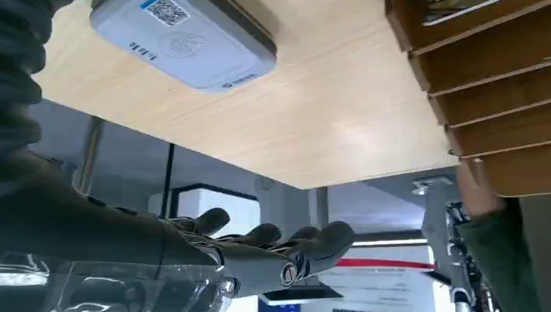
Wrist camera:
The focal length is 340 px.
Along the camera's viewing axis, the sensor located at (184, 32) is 24.2 centimetres out.
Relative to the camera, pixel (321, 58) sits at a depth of 31.7 centimetres.
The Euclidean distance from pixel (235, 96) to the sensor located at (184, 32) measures 14.7 centimetres.
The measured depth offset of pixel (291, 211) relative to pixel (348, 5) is 140.3 centimetres.
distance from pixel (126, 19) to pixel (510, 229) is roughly 77.3 centimetres
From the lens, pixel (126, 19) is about 23.1 centimetres away.
